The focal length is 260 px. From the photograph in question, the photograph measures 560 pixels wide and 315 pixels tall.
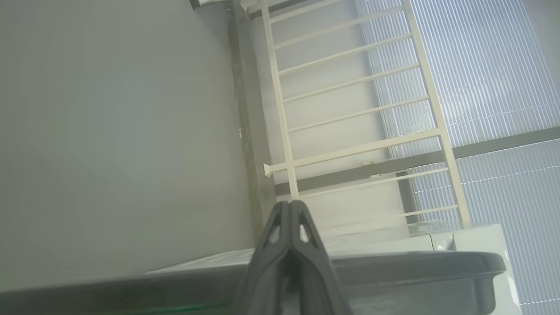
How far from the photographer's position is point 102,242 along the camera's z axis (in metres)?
0.566

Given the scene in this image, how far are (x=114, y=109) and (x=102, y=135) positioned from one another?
85 mm

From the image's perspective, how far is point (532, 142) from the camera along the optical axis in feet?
3.512

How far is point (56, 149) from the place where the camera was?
1.733 feet

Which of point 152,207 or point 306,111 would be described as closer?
point 152,207

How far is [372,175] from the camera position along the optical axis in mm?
1219

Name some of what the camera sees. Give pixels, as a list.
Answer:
- white railing (356, 109)

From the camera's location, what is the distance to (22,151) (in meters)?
0.472

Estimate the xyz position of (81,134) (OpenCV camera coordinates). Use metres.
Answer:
(-0.437, -0.050, 0.585)

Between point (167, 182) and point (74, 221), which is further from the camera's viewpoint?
point (167, 182)

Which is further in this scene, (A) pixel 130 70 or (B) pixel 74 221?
(A) pixel 130 70

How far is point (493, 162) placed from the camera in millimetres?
1109

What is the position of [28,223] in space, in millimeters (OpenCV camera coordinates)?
(-436, 115, 452)

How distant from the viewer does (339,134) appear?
128.3cm

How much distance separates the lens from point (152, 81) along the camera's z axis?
0.824m

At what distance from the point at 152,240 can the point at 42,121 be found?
0.362m

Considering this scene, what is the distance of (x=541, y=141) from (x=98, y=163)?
1.670 meters

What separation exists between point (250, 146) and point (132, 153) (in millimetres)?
586
